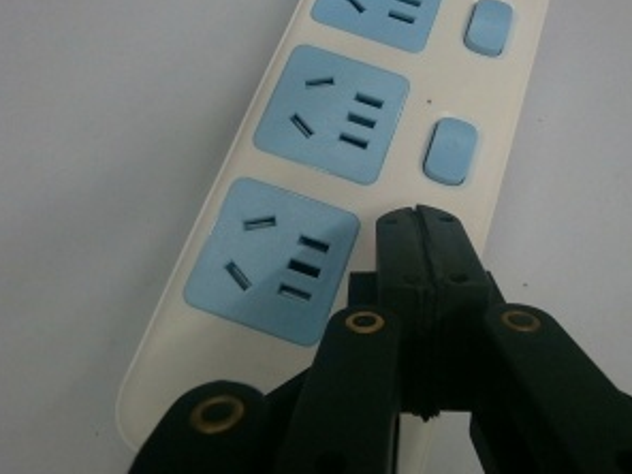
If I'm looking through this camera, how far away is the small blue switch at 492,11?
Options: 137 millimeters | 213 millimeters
137 millimeters

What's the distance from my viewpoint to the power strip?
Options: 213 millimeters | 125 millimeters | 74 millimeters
125 millimeters

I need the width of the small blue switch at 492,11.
11 millimeters

